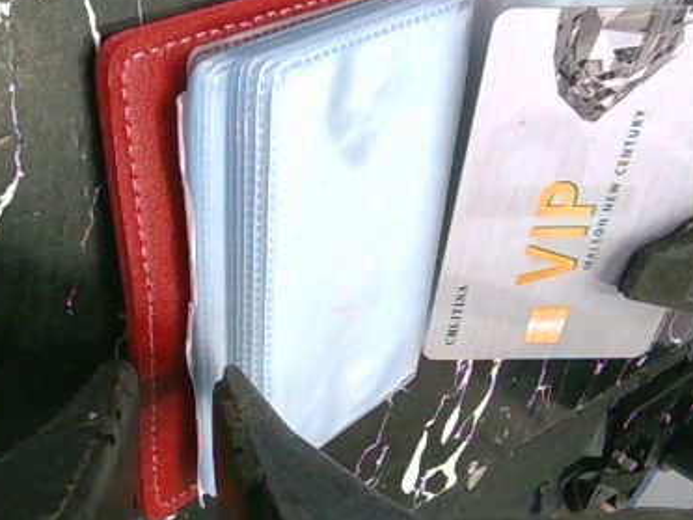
Is pixel [226, 267] further back in the scene than pixel [103, 444]? Answer: Yes
Estimate the camera's range to pixel [513, 345]. Reply in plain English. Answer: I'd estimate 8.0 in.
how much behind pixel [416, 27] is pixel [638, 239]
Reply in plain English. Answer: Something like 1.8 in.
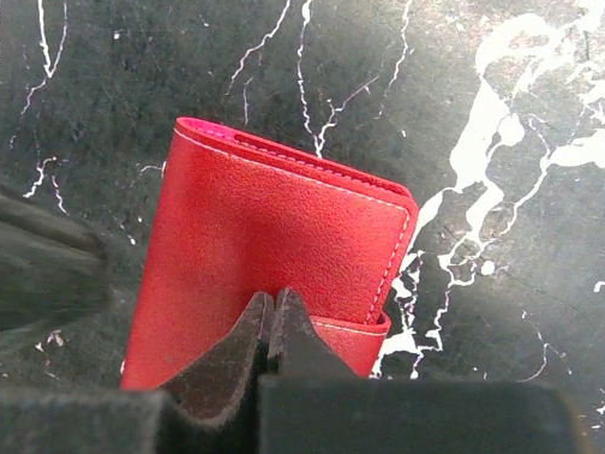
Is pixel [347, 22] further back in the scene than pixel [21, 384]? Answer: No
Estimate the camera's range to pixel [481, 372]. Reply in plain English. Answer: I'd estimate 7.0 in.
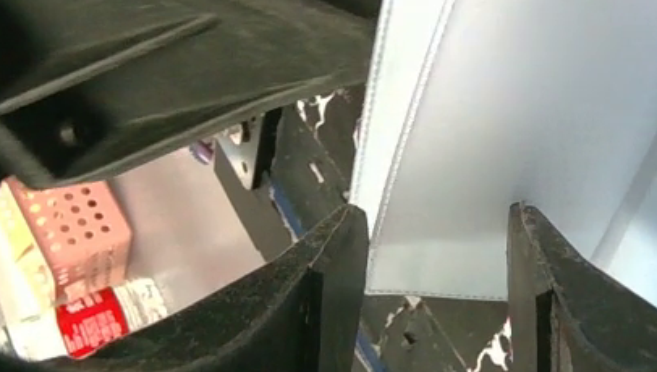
Is pixel [63, 88] further back in the scene than pixel [274, 128]? Answer: No
Estimate the camera's range to pixel [78, 5]. Reply in plain English. Answer: I'd estimate 5.9 in.
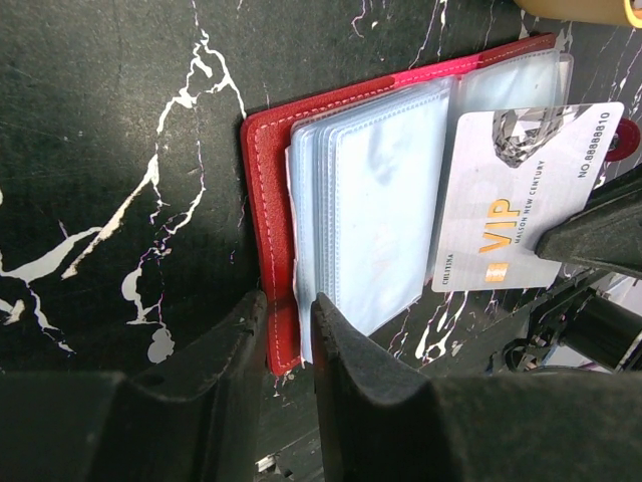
Is pixel [11, 335] further back in the scene than pixel [621, 75]? Answer: No
Estimate the camera's range to pixel [183, 102]. Reply in plain English. Answer: I'd estimate 4.0 in.
